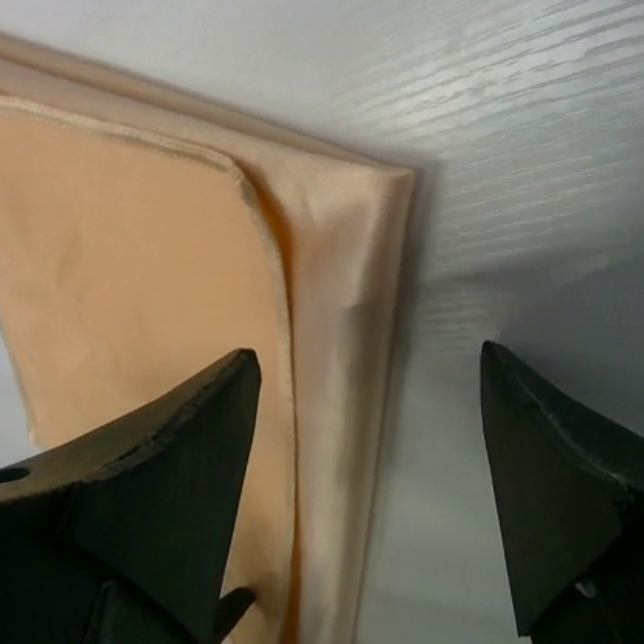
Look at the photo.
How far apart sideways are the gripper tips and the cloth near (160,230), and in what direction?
73 mm to the left.
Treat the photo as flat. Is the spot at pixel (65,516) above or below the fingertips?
Below.
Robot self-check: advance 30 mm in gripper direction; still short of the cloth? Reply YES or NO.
YES.
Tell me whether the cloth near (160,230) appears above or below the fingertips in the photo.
Above.
